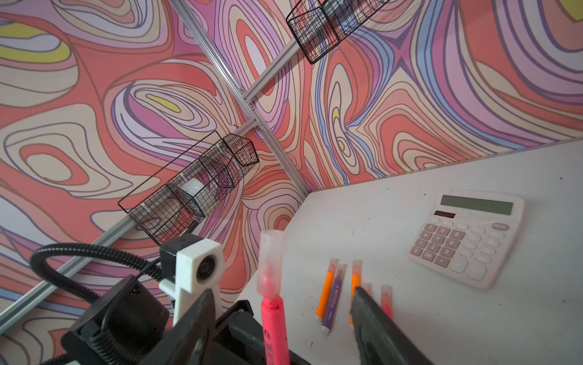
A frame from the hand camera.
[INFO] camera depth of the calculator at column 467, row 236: 32.5cm
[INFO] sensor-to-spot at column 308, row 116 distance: 72.3cm
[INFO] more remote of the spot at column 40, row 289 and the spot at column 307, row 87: The spot at column 307, row 87
